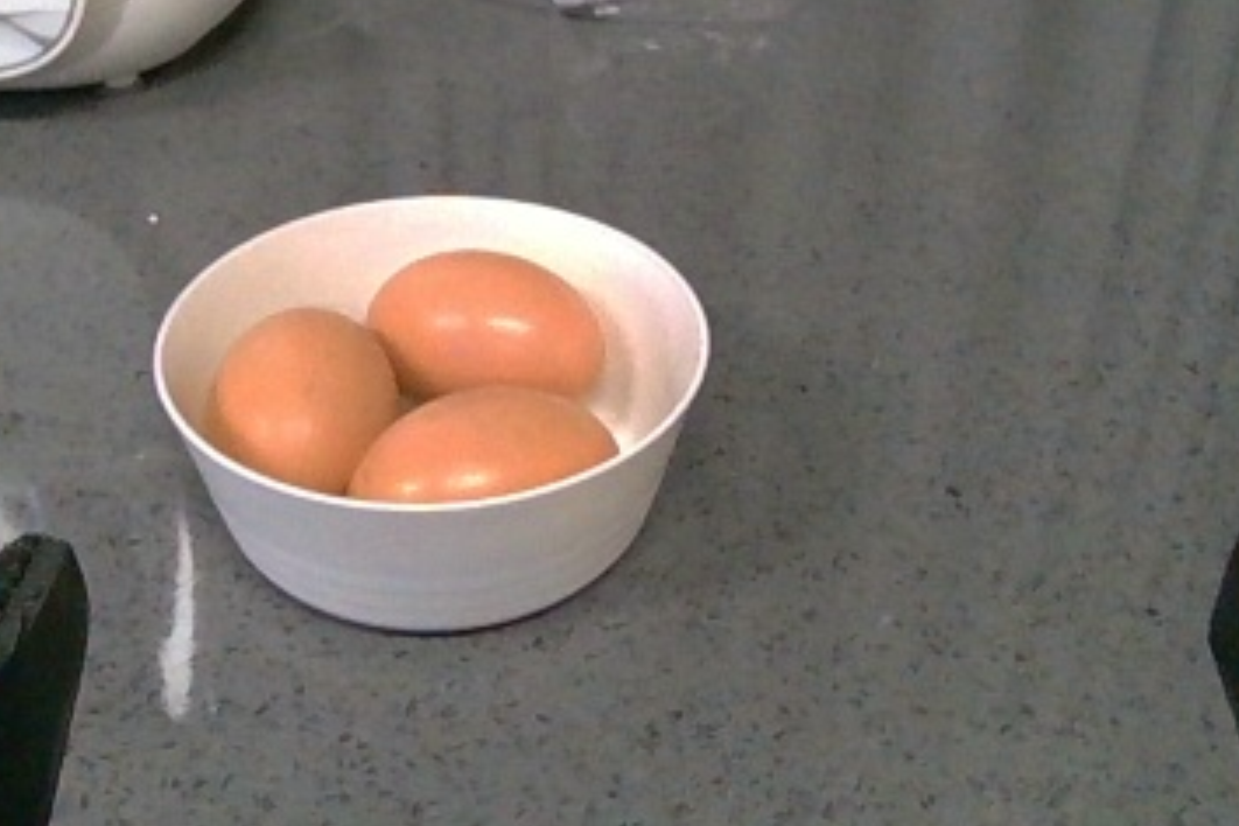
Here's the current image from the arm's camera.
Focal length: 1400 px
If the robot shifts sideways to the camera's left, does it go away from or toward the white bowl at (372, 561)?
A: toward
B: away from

A: toward

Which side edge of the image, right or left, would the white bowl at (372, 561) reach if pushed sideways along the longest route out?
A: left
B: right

B: right

